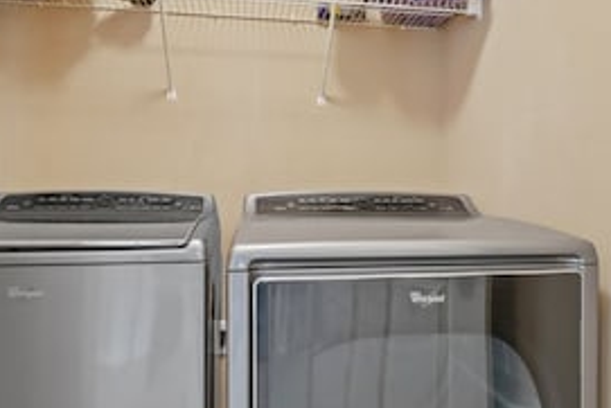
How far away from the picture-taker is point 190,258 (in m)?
1.17

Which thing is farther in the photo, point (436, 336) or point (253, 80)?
point (253, 80)

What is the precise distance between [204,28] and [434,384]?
4.83ft

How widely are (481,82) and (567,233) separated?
0.68 meters

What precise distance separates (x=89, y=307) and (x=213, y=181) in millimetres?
983

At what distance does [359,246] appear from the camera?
1.16 metres

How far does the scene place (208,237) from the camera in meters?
1.32

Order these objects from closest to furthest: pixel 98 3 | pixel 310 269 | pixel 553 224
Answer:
pixel 310 269 < pixel 553 224 < pixel 98 3

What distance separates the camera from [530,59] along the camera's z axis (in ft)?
4.88

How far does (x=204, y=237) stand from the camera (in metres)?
1.25

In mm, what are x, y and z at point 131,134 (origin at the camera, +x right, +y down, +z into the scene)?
(-605, -251, 2051)

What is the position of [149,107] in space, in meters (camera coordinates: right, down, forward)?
(-0.54, -0.35, 2.05)

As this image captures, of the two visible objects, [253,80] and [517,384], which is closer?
[517,384]

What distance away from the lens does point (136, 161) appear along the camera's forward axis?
6.74 ft

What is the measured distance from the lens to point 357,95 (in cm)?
215

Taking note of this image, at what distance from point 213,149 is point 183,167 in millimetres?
122

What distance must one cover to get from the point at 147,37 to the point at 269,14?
438 mm

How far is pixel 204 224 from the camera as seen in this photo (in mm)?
1388

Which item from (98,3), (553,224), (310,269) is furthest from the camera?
(98,3)

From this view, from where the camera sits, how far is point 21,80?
2.01 meters

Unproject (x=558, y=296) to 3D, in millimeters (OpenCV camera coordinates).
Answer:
(534, 192, 1169)

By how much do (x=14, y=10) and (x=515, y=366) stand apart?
1.92 meters

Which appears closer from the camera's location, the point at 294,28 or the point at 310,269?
the point at 310,269
